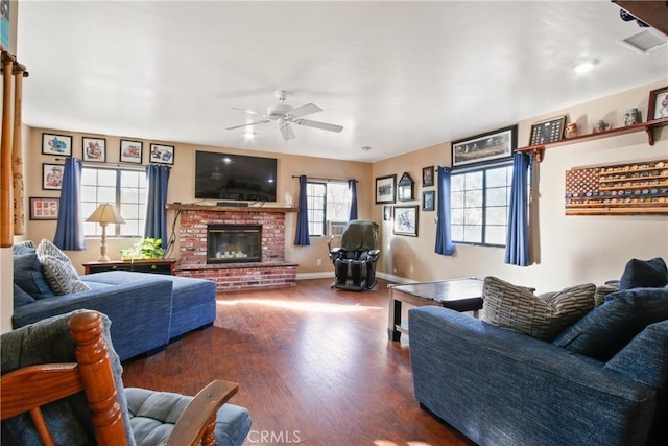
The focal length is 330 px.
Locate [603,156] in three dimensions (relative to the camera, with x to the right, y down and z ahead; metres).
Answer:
(2.76, -0.68, 3.40)

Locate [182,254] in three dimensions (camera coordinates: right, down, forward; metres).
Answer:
(-2.60, 0.54, 5.68)

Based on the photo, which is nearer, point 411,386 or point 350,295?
point 411,386

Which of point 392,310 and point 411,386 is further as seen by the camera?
point 392,310

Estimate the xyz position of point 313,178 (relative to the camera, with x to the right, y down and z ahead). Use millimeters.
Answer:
(-408, -900, 6664)

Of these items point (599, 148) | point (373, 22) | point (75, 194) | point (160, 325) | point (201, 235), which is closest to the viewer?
point (373, 22)

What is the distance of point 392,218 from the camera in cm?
662

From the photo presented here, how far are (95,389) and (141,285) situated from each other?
7.63ft

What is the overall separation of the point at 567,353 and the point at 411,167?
4982 mm

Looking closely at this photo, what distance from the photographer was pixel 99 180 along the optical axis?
5.30 meters

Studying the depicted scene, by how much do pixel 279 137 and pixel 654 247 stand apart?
15.2 ft

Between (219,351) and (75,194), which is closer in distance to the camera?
(219,351)

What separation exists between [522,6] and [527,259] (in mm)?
2903

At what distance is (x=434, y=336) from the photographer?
1.90 metres

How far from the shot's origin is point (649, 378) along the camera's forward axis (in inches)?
43.9

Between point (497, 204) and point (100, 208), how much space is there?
5.53 meters

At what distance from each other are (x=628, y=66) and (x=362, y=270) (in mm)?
4040

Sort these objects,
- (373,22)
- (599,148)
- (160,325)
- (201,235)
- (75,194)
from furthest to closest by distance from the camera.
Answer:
1. (201,235)
2. (75,194)
3. (599,148)
4. (160,325)
5. (373,22)

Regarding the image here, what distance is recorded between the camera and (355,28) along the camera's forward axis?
227cm

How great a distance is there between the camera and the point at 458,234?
17.1ft

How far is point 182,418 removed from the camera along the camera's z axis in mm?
989

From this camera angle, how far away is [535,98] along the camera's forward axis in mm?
3475

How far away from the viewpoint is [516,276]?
4.26m
